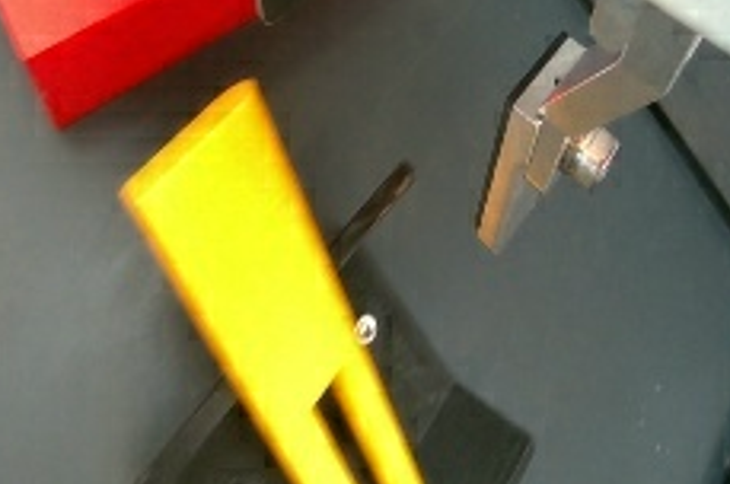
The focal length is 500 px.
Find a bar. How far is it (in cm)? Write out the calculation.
Position in the image: (278, 323)
Edge pixels: (223, 372), (352, 317)
Span in pixels = sqrt((352 - 223)^2 + (372 - 317)^2) = 140 px
Physical span: about 4.4 cm
Distance = focal length * physical span / span in pixels = 500 * 4.4 / 140 = 15.7 cm
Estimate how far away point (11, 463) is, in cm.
18.1
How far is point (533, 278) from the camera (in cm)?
27.1
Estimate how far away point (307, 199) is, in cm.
24.0
